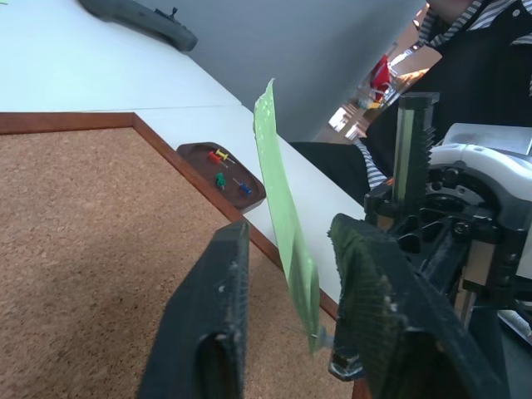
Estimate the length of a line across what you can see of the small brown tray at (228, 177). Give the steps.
Physical size: about 9.4 cm
Edges: (192, 143), (258, 205)
Apparent size = sqrt((258 - 192)^2 + (205 - 143)^2) = 91 px
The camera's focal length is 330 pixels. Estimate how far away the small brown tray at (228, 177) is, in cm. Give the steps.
Depth = focal length * physical size / apparent size = 330 * 9.4 / 91 = 34.1 cm
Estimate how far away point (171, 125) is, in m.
0.372
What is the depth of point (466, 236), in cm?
12.1
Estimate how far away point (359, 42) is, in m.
0.909
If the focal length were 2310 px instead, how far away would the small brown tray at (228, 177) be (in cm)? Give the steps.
Depth = focal length * physical size / apparent size = 2310 * 9.4 / 91 = 238.6 cm
